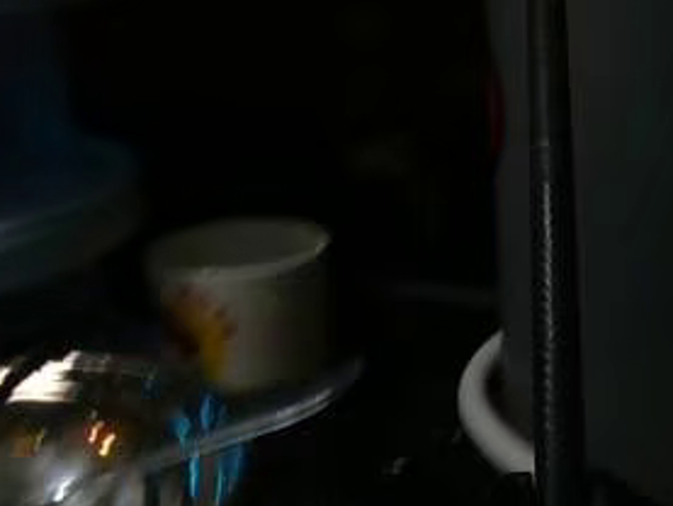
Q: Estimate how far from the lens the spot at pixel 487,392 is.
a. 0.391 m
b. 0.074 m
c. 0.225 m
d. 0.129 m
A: a. 0.391 m
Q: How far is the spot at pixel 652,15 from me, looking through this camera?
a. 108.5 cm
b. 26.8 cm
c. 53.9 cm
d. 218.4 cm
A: b. 26.8 cm
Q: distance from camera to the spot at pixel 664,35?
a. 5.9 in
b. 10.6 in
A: b. 10.6 in
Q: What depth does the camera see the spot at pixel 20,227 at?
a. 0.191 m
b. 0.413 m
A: b. 0.413 m
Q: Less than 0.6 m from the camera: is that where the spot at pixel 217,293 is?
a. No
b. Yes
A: b. Yes
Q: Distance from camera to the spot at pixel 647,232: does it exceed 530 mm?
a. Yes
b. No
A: b. No
